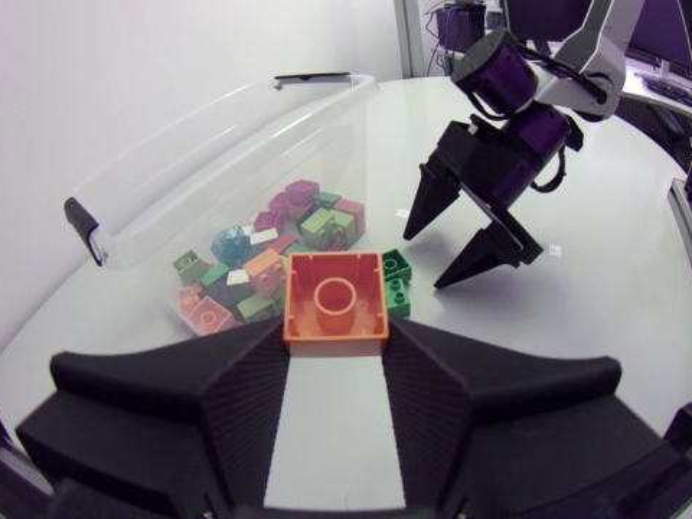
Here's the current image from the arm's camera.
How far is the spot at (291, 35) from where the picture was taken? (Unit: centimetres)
71.9 centimetres
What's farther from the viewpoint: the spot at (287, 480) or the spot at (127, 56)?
The spot at (127, 56)
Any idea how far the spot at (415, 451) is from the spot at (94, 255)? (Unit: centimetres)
18.9 centimetres
